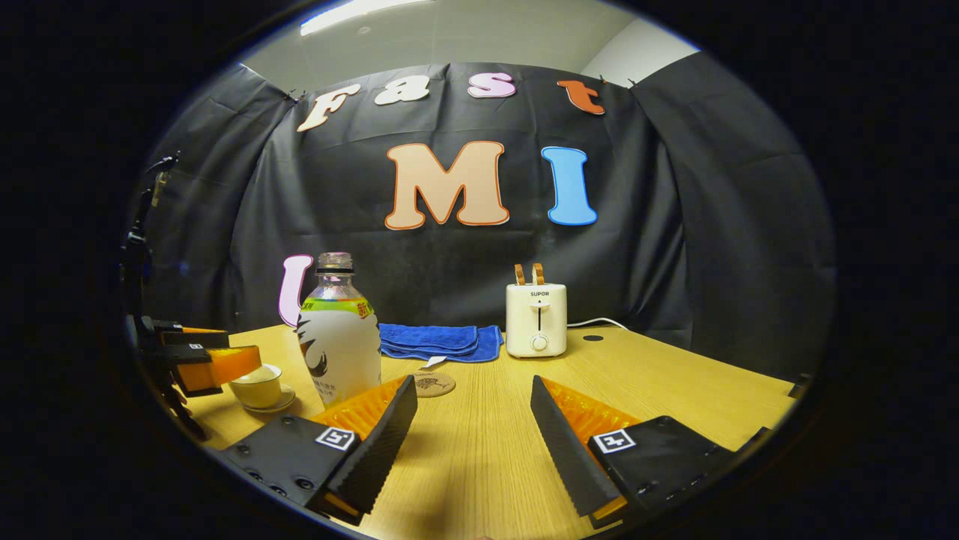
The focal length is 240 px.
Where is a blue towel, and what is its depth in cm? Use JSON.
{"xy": [491, 336], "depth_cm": 67.8}
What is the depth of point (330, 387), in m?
0.138
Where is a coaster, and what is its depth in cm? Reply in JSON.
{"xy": [434, 383], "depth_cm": 38.4}
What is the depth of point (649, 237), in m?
0.694
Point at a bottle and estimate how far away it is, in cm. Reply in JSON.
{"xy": [338, 331], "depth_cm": 14.4}
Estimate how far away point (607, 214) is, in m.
0.727
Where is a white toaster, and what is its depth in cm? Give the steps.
Pixel: (534, 301)
Edge pixels: (505, 313), (566, 314)
Apparent size = √((566 − 505)² + (314 − 313)²) = 61 px
True size ≈ 13.4 cm
Depth = focal length × true size / apparent size = 240 × 13.4 / 61 = 52.7 cm
